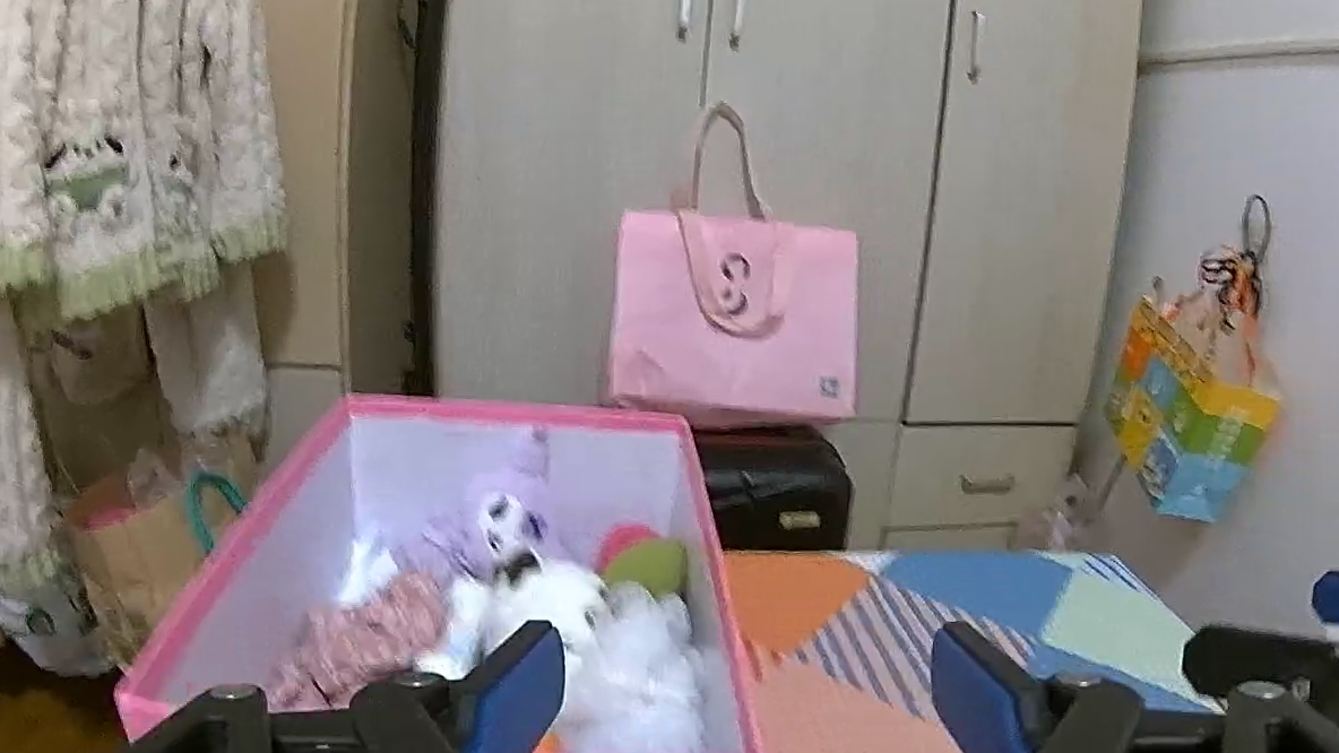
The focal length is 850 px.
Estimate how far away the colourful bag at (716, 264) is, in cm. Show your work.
Physical size ≈ 31.8 cm
Edges: (618, 262), (856, 267)
Apparent size = √((856 - 618)² + (267 - 262)²) = 238 px
Distance from the camera = focal length × physical size / apparent size = 850 × 31.8 / 238 = 113.6 cm
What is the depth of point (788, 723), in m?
0.415
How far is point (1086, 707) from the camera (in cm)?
9.4
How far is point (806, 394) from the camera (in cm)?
109.9
